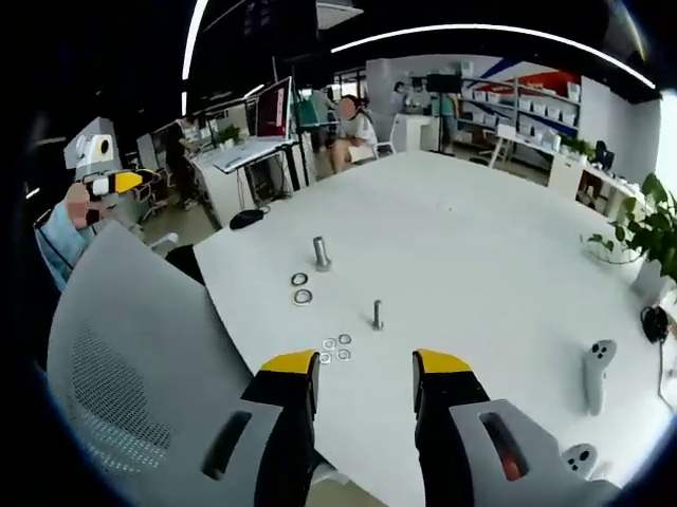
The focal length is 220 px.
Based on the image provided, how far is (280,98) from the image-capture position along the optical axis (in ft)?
2.087

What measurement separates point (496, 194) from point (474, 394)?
2.556ft

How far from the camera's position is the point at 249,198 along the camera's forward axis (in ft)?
6.643

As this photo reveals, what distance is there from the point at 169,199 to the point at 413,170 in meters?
4.945

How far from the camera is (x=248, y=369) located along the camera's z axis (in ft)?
0.931

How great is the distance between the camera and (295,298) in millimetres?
374

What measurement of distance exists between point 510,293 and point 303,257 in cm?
41.7

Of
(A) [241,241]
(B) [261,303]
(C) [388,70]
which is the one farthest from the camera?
(C) [388,70]

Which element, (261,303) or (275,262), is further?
(275,262)

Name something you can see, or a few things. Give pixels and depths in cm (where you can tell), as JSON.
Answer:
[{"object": "white table", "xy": [465, 254], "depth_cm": 42.5}, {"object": "thin stud", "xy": [377, 314], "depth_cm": 29.3}, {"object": "grey mesh chair", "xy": [116, 359]}, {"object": "thick threaded stud", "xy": [321, 251], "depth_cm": 40.1}]

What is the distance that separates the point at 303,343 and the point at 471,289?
29.0 centimetres

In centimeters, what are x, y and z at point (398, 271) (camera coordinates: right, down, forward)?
(8.0, 3.3, 40.4)

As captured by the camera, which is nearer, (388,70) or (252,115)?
(388,70)

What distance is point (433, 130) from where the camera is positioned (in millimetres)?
3228

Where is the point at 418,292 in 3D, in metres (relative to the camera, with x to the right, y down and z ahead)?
(0.107, 0.064, 0.362)

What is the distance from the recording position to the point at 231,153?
79.3 centimetres

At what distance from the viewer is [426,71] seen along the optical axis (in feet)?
12.235

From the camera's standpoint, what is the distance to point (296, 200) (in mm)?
703
